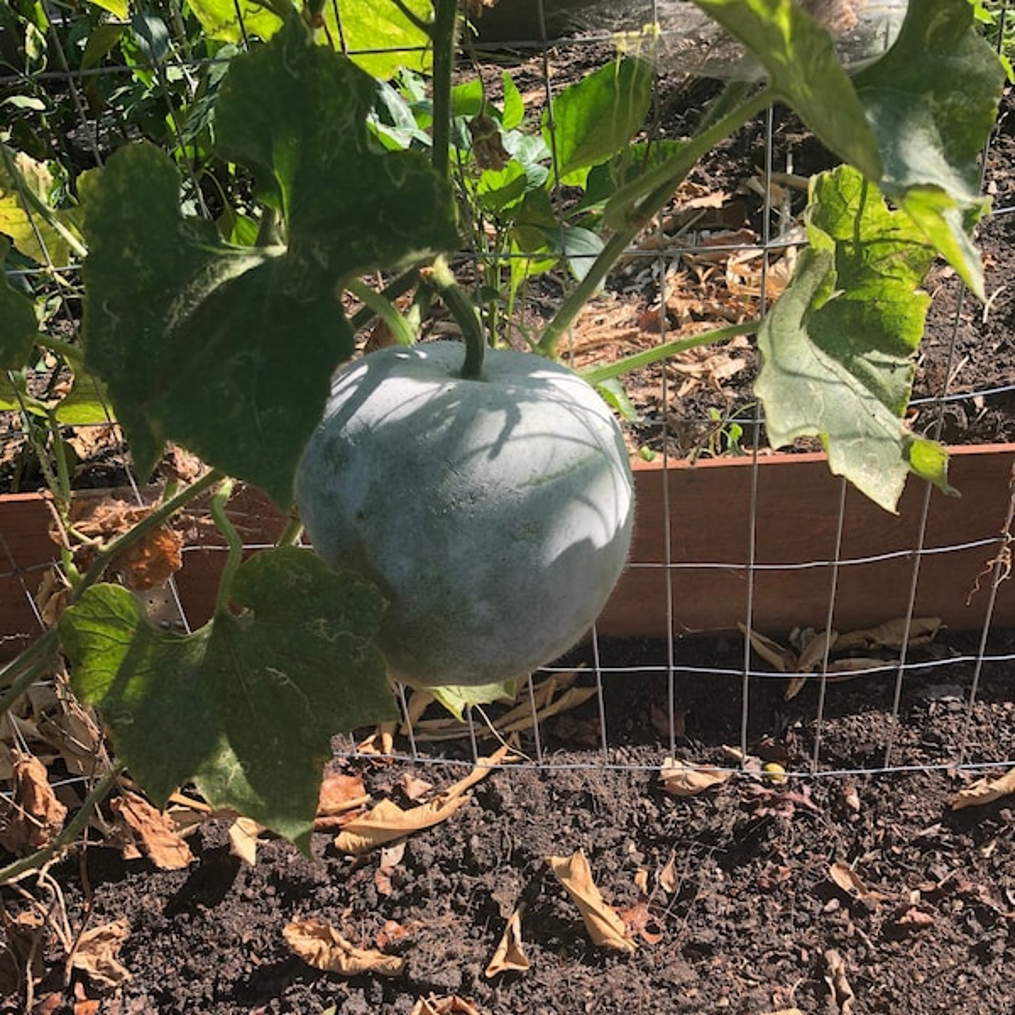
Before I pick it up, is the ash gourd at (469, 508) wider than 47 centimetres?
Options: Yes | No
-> No
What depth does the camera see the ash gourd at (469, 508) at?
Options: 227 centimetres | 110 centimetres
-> 110 centimetres
